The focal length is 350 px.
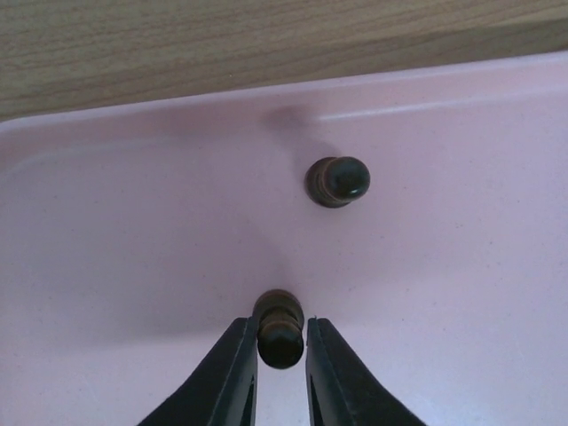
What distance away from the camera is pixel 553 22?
0.111 meters

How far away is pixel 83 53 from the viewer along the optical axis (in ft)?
0.344

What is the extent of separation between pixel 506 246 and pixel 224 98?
3.86 inches

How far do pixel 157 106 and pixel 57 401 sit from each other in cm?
9.4

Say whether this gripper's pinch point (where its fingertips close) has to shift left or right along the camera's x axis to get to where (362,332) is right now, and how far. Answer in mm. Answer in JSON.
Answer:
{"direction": "right", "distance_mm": 25}

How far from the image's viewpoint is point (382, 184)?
10.8 centimetres

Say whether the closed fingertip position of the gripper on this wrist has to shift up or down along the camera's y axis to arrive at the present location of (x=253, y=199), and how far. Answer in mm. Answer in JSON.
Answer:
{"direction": "up", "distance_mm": 39}

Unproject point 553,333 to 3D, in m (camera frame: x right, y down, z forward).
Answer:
(0.089, 0.039, 0.112)

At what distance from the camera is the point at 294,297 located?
0.107m

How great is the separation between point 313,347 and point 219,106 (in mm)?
67

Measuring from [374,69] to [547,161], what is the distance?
6.3 cm

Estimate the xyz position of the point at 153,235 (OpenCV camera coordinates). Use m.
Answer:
(-0.038, 0.006, 0.105)

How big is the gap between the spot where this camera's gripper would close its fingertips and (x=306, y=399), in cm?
2.8

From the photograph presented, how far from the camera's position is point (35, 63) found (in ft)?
0.342

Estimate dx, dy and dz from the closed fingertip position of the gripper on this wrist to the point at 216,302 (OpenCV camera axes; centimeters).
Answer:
(-2.0, -0.8, 1.1)

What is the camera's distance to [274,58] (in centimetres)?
10.8

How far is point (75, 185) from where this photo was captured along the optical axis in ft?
0.337

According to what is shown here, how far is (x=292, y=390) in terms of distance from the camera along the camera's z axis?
0.108m

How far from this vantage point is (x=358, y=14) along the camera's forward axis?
0.108 metres

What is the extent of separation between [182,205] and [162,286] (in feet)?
0.083

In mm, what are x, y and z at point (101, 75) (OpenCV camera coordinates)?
(-55, -43, 105)

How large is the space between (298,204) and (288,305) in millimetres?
30
